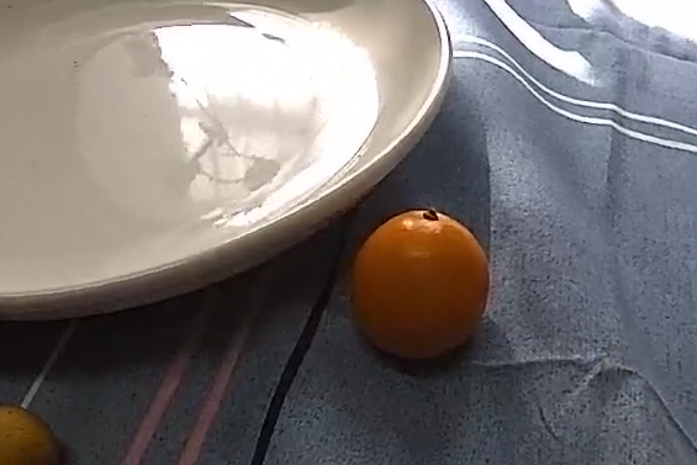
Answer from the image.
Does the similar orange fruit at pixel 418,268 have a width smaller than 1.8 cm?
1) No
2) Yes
1
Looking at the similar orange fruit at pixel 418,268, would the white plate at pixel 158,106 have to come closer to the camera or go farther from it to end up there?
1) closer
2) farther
1
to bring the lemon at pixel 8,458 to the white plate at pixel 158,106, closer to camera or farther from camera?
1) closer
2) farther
2
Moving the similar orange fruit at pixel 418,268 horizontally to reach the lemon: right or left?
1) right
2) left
2
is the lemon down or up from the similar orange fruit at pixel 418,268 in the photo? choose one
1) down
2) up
1
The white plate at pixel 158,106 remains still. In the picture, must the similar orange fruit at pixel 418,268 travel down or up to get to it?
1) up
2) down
1
